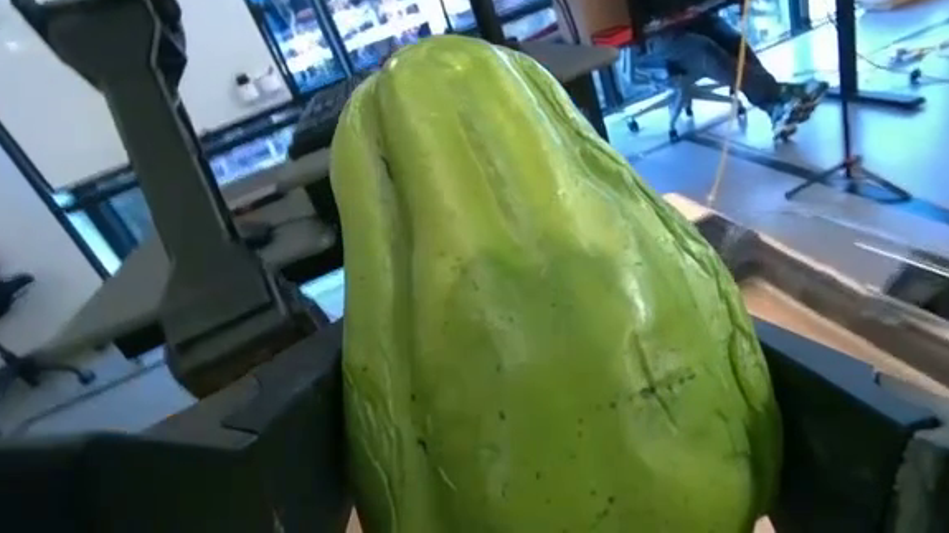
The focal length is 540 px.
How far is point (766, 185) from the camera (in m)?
2.359
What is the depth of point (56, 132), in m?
2.446
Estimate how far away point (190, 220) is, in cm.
34.3
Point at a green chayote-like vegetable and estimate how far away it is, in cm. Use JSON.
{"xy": [530, 269], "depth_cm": 7.3}
